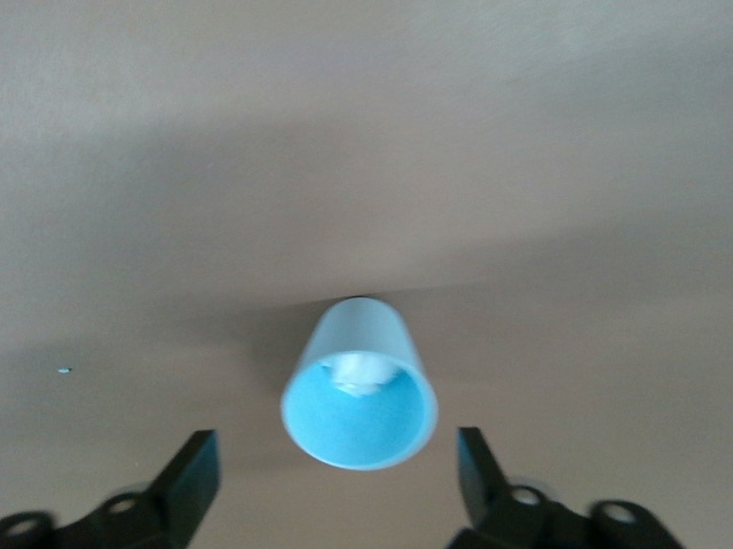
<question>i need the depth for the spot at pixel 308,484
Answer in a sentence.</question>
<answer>Along the camera's viewing axis, the spot at pixel 308,484 is 35.7 centimetres out.</answer>
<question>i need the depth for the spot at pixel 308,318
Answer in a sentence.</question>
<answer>Along the camera's viewing axis, the spot at pixel 308,318 is 29.5 centimetres out.</answer>
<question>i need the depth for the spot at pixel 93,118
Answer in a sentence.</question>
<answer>Along the camera's viewing axis, the spot at pixel 93,118 is 24.4 centimetres out.</answer>
